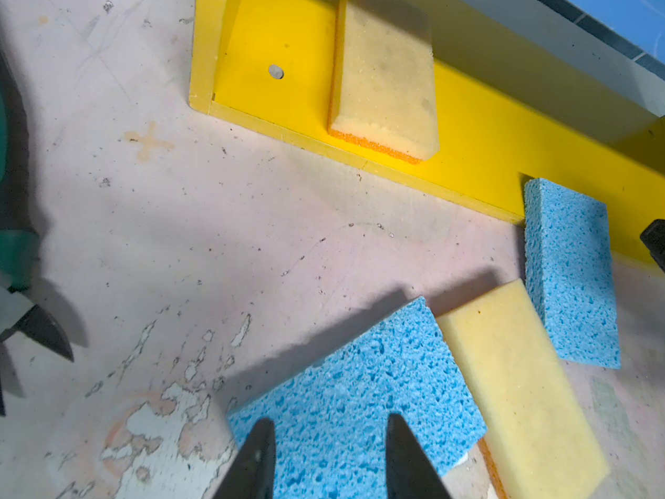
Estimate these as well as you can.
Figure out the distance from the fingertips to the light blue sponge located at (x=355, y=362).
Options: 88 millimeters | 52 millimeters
88 millimeters
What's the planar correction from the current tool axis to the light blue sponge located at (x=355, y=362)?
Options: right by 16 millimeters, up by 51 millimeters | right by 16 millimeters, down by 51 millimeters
right by 16 millimeters, down by 51 millimeters
